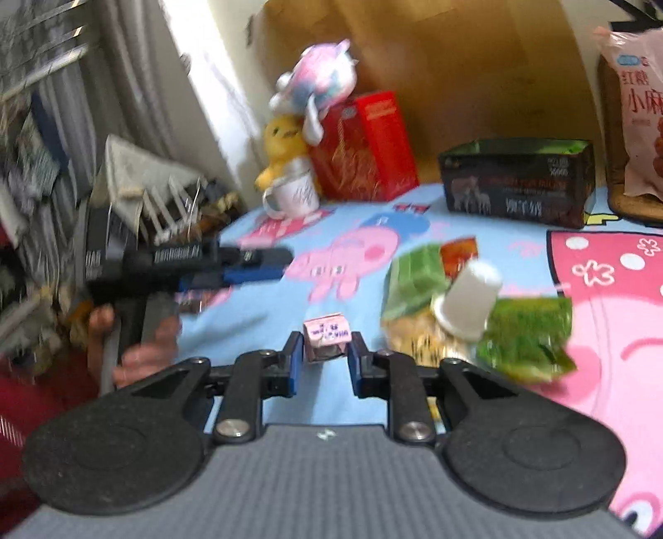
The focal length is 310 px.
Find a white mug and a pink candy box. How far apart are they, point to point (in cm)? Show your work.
White mug: at (293, 193), depth ≈ 61.6 cm
Pink candy box: at (325, 333), depth ≈ 13.4 cm
Offset across the image ≈ 18.7 cm
Depth offset = 61.6 − 13.4 = 48.2 cm
Distance = √(offset across the image² + depth offset²) = √(18.7² + 48.2²) = 51.7 cm
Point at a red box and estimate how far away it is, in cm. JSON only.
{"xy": [362, 159], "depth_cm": 53.2}
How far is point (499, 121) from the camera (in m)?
0.414
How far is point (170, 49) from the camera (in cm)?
73.3
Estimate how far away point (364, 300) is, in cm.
30.0
